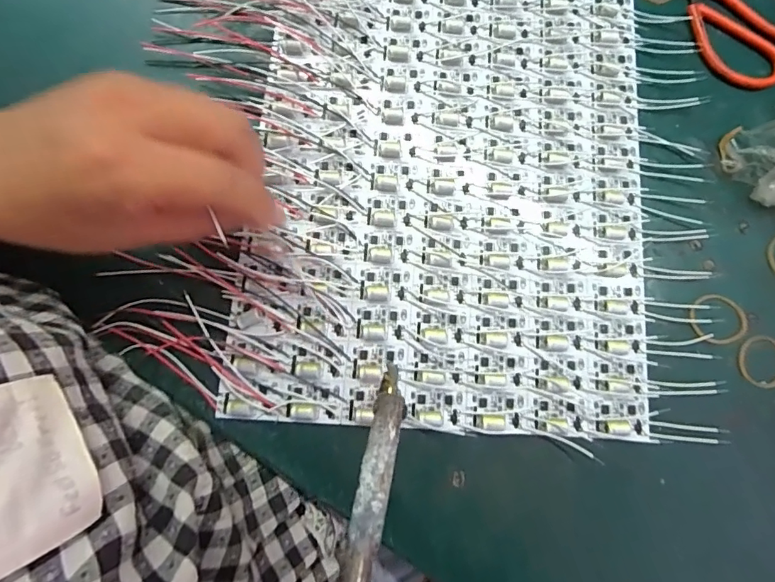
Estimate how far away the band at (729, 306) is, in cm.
27.1
